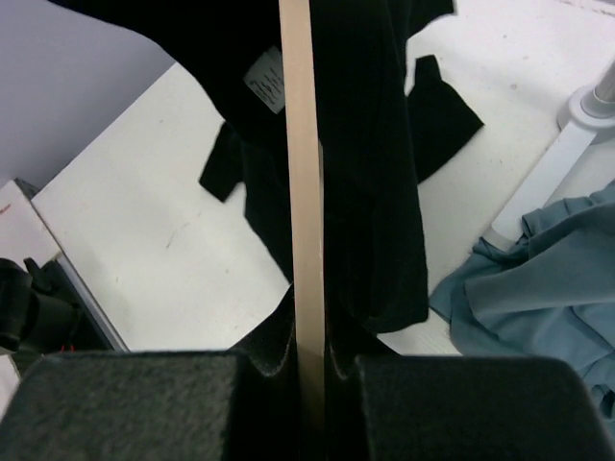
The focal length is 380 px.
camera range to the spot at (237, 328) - 0.418 m
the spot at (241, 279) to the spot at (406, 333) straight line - 0.194 m
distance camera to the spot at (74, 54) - 0.555 m
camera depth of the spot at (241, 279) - 0.440 m
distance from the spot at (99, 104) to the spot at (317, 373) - 0.691 m
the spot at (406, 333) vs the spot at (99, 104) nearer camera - The spot at (406, 333)
